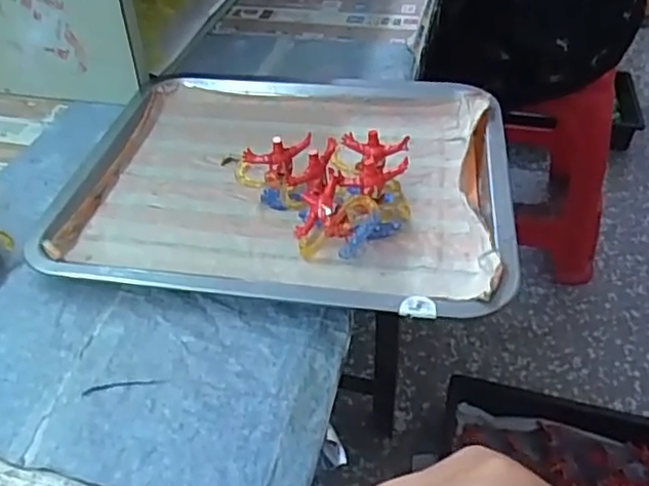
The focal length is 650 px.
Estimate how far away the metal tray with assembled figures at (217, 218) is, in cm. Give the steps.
Opposite edges: (37, 227), (518, 271)
Real span ≈ 35.8 cm
Apparent span = √((518 − 37)² + (271 − 227)²) = 483 px
Distance = focal length × real span ÷ apparent span = 650 × 35.8 ÷ 483 = 48.2 cm
